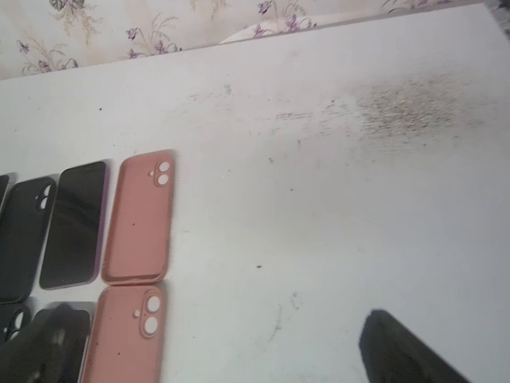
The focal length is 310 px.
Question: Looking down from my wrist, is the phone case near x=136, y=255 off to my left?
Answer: Yes

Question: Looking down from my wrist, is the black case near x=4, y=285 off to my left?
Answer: Yes

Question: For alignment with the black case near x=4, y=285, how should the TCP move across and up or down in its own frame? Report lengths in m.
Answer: Left 0.242 m, down 0.213 m

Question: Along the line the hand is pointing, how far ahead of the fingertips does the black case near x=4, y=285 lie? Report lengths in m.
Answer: 0.199 m

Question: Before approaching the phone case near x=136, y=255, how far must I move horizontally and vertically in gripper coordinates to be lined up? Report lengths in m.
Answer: Left 0.081 m, down 0.172 m

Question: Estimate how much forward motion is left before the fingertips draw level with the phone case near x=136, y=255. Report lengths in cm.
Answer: 20.1 cm

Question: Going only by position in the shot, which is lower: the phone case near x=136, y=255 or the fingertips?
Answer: The fingertips

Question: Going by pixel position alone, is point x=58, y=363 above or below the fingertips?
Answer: Below

